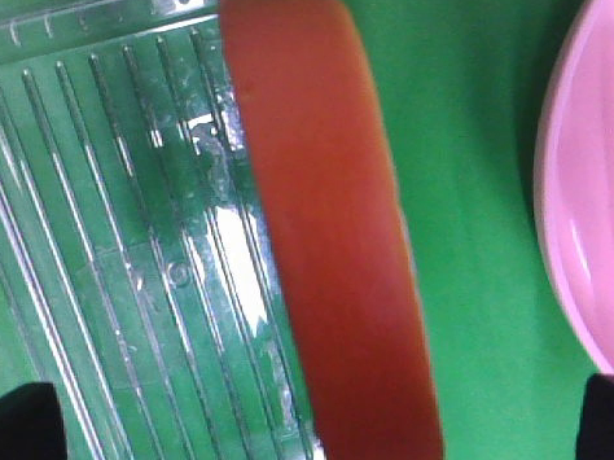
What is the distance that the fingertips are from the plate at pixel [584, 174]? Give it in meters.
About 0.140 m
